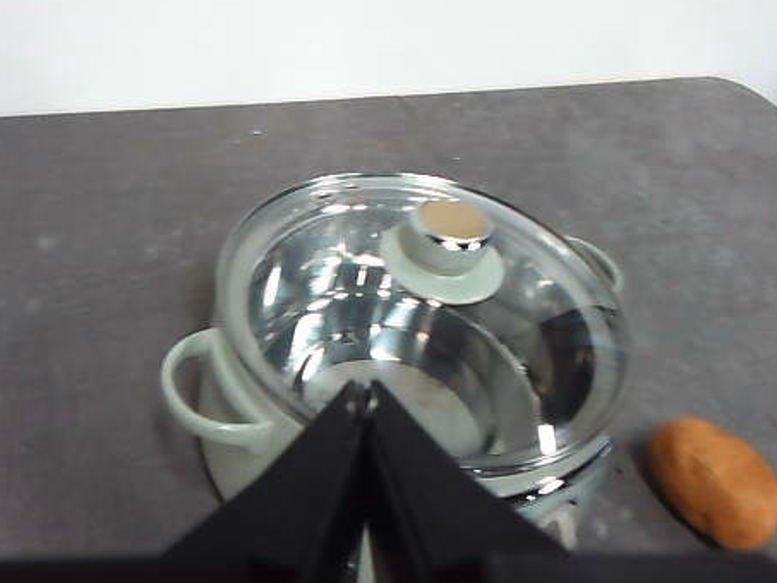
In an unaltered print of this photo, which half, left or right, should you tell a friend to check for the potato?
Right
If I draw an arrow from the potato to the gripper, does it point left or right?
Left
